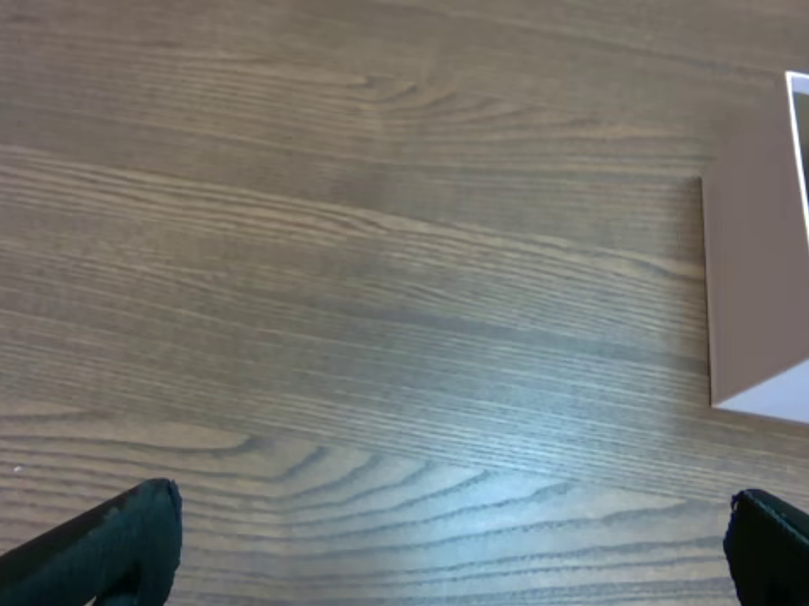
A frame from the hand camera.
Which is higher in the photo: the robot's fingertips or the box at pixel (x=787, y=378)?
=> The box at pixel (x=787, y=378).
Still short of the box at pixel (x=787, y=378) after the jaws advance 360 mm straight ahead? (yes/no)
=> No.
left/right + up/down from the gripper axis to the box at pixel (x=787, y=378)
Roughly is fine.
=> Right 173 mm and down 88 mm.
